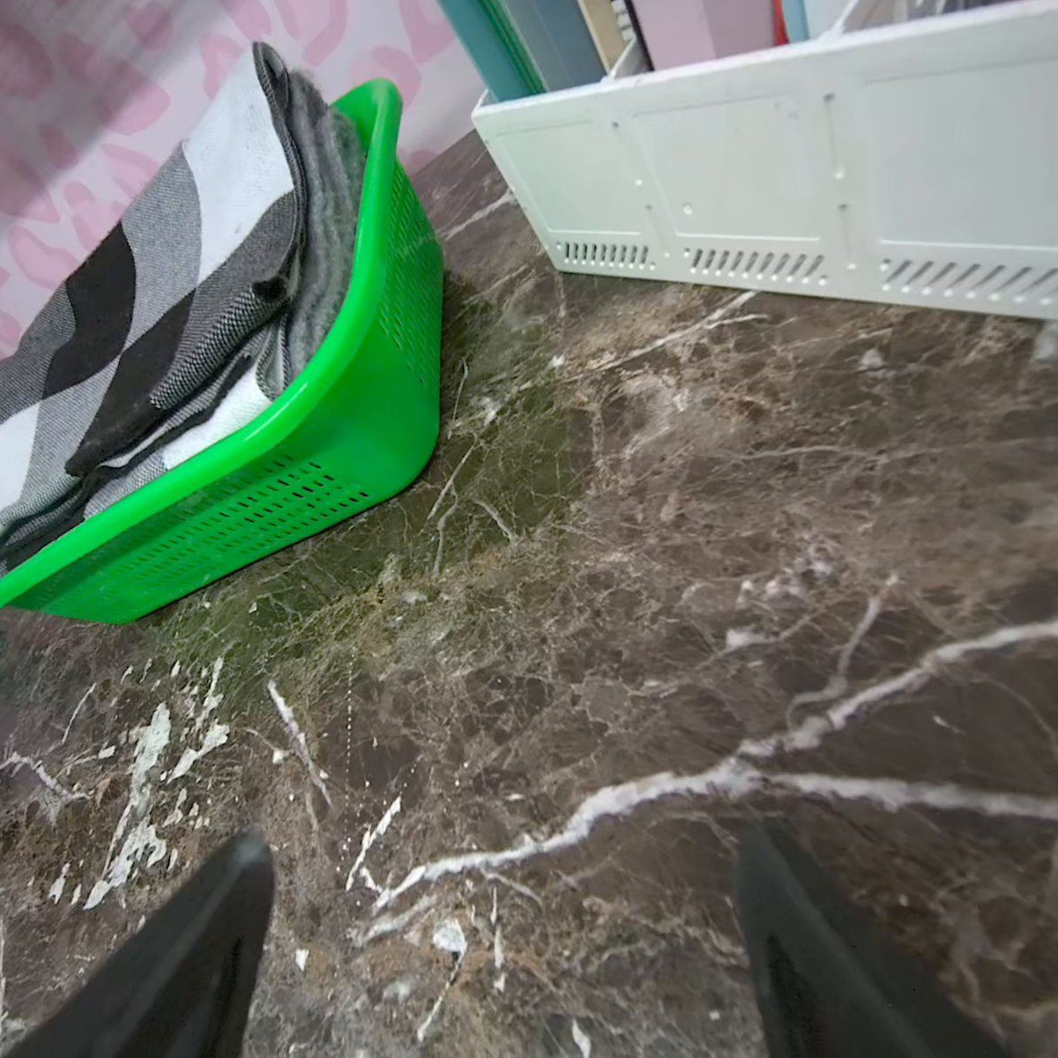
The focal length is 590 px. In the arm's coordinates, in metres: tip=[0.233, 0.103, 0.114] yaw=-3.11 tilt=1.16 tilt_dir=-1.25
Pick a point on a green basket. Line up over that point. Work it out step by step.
Green basket: pixel (335, 450)
Spot straight below the gripper: (703, 919)
Error right in the image ~ -0.117 m
Error up in the image ~ 0.173 m
Image right, in the arm's axes = (cos(yaw), sin(yaw)) = (cos(-3.11), sin(-3.11)) = (-1.000, -0.032)
Image up, in the arm's axes = (-sin(yaw), cos(yaw)) = (0.032, -1.000)
Move = error right * image right + error up * image up = -0.117 * (-1.000, -0.032) + 0.173 * (0.032, -1.000) = (0.123, -0.169) m
Target = tip + move = (0.233, 0.103) + (0.123, -0.169) = (0.356, -0.066) m
Distance to move = sqrt(0.123**2 + (-0.169)**2) = 0.209 m
Already lined up (within 0.02 m)? 0.209 >= 0.02, so no
